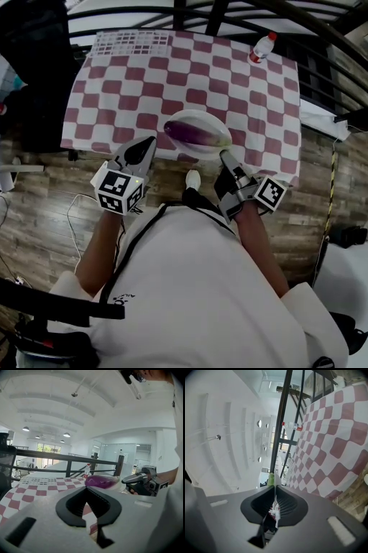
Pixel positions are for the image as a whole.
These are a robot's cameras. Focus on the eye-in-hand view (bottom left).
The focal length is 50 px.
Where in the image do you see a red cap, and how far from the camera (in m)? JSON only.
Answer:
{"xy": [88, 464], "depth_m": 0.723}

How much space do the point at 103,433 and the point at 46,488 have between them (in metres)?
2.89

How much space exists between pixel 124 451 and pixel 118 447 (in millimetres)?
618

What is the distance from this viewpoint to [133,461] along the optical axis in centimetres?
308.6

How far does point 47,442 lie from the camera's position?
16.620ft

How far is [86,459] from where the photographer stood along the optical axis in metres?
0.91

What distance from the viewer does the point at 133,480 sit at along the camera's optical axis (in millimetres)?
187

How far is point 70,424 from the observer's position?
402.5cm

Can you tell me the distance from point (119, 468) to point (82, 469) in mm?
1663

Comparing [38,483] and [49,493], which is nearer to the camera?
[49,493]

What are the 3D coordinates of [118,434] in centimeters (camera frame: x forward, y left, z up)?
(351.9, -200.0, 189.6)

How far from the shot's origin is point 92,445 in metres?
3.88

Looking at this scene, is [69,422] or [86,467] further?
[69,422]

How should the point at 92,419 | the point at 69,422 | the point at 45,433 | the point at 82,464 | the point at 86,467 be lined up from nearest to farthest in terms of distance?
1. the point at 86,467
2. the point at 82,464
3. the point at 92,419
4. the point at 69,422
5. the point at 45,433

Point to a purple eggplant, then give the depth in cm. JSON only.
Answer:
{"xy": [100, 481], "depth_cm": 14.7}

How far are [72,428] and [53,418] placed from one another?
6.358ft

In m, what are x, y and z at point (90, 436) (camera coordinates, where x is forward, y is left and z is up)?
(3.329, 0.035, 1.613)

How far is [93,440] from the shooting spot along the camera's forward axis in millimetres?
3882

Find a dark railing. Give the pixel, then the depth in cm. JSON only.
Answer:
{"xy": [58, 457], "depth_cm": 63.8}

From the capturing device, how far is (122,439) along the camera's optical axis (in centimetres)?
361.6
